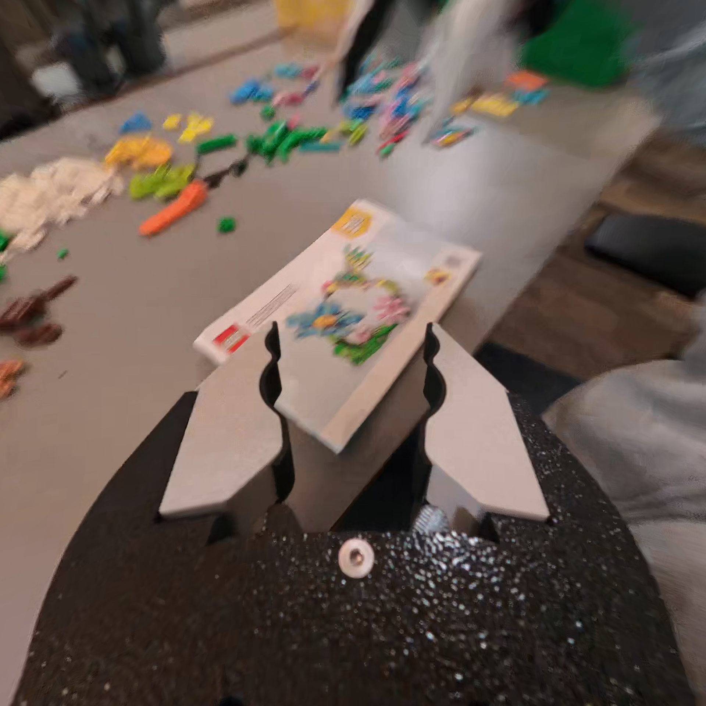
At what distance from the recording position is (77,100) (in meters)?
0.409

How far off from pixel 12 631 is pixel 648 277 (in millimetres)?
507

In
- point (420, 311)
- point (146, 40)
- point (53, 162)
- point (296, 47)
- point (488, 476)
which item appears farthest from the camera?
point (296, 47)

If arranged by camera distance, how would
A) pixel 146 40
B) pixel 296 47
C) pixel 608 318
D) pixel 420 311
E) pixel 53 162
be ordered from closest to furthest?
pixel 420 311 → pixel 53 162 → pixel 146 40 → pixel 296 47 → pixel 608 318

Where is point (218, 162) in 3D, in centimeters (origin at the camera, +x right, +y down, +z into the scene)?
(-15.1, -21.3, 33.2)

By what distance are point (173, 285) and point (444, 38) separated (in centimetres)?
24.0

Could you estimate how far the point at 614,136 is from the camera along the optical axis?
1.135 ft

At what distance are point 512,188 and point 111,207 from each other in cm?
40.4

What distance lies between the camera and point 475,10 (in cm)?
13.4

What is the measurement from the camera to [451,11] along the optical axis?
5.67 inches

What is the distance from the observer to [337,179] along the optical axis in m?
0.314

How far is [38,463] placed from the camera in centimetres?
17.8

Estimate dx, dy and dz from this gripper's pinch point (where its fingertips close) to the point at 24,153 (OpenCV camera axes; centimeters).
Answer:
(-38.2, -21.6, 19.2)

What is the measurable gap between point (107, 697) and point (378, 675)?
34mm

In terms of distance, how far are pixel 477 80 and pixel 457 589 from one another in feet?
0.718

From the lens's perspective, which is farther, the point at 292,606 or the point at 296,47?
the point at 296,47

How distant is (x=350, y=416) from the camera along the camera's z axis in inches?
7.31

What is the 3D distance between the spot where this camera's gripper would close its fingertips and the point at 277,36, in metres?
0.668

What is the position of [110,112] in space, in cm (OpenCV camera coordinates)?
(-32.1, -31.8, 39.2)

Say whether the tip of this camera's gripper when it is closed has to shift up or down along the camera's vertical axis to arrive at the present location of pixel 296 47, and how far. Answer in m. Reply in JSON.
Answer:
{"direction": "up", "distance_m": 0.497}

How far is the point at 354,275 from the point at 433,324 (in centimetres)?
13.5

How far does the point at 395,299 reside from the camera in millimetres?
234

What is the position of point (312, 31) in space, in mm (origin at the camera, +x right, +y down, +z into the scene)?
(-71, -564, 519)

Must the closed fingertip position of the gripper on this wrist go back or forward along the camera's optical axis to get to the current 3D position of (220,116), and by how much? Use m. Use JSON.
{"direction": "forward", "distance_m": 0.232}

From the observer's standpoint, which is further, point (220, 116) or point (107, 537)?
point (220, 116)

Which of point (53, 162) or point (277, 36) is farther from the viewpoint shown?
point (277, 36)

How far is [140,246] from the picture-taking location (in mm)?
268
